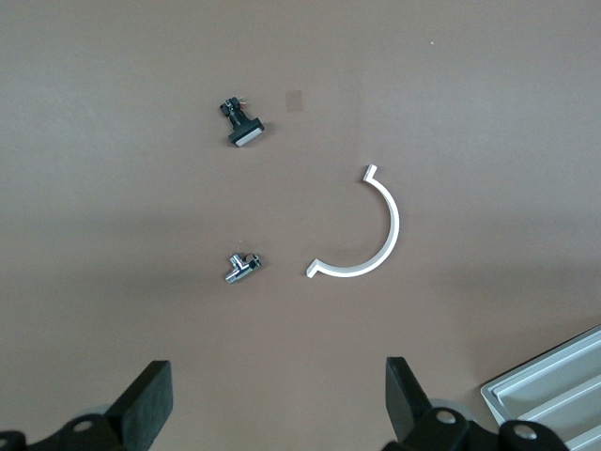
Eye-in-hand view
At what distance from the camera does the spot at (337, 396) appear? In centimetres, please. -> Estimated at 62 centimetres.
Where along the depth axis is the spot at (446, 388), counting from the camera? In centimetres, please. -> The depth is 62 centimetres.
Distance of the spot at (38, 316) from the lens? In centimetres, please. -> 58 centimetres from the camera.
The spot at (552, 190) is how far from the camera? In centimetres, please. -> The spot at (552, 190) sits about 56 centimetres away.
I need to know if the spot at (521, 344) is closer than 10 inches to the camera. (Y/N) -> N
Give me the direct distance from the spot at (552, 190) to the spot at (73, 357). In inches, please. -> Close to 32 inches.
